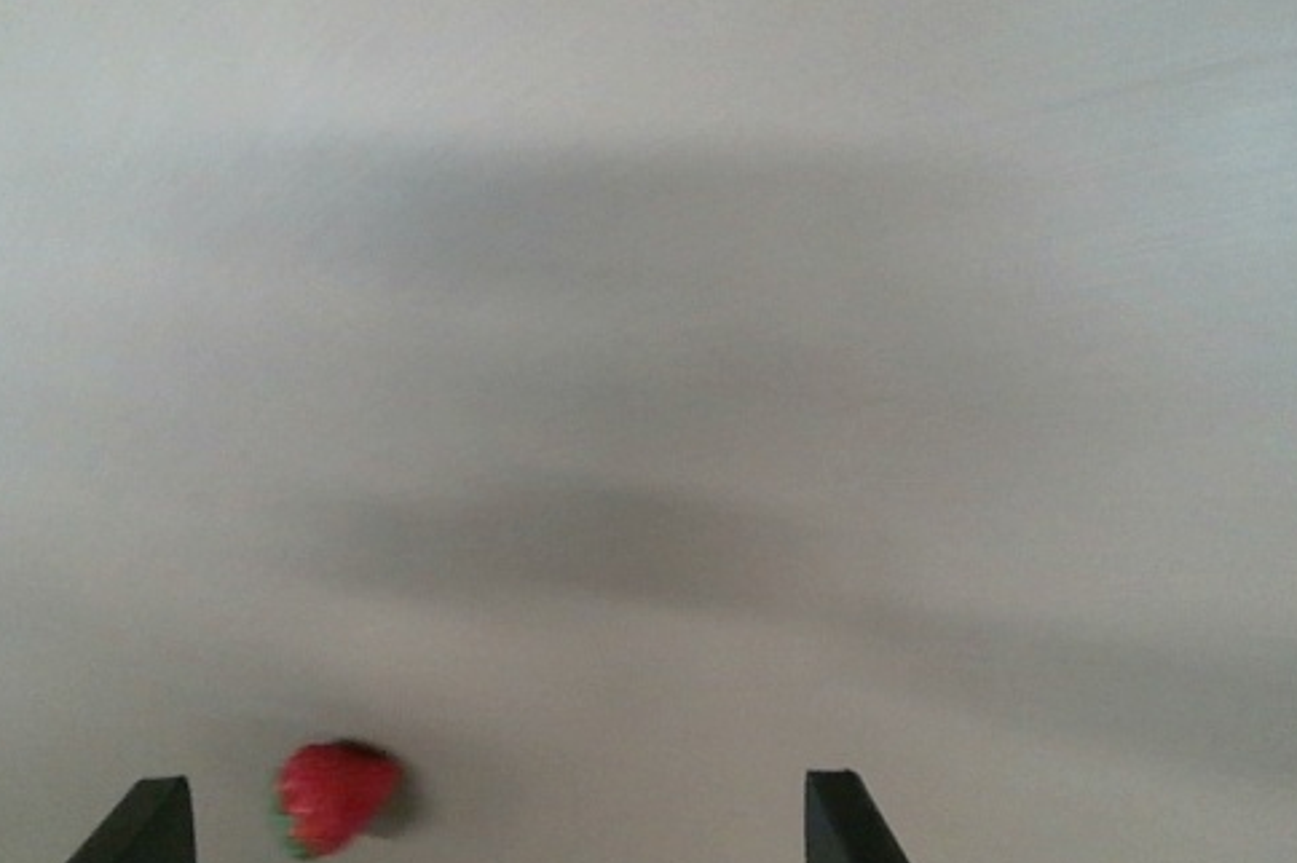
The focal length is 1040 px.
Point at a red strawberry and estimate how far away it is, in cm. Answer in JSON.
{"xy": [333, 783], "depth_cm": 30.4}
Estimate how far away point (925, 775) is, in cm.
25.6
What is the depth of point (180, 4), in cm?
28.8
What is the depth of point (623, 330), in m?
0.261
